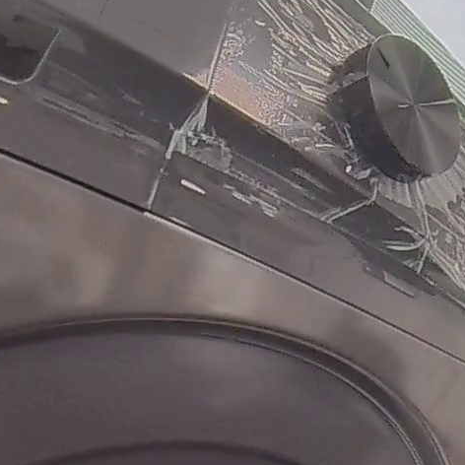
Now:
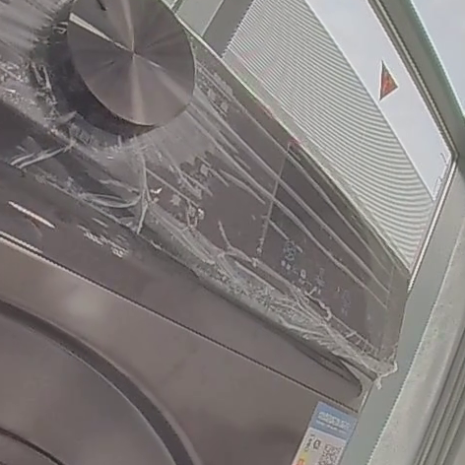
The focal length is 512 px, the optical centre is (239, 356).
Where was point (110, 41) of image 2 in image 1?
[397, 97]
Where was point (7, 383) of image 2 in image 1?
[309, 423]
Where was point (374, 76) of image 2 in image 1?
out of view
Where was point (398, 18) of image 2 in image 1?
out of view
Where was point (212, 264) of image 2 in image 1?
out of view
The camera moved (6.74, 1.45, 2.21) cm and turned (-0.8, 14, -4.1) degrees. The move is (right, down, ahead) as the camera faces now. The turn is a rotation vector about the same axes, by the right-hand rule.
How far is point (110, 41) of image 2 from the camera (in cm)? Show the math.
In image 1: (397, 97)
Lens distortion: too large to triangulate
Depth ≈ 16.6 cm
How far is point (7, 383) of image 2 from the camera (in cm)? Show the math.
In image 1: (309, 423)
Lens distortion: too large to triangulate
Depth ≈ 19.4 cm
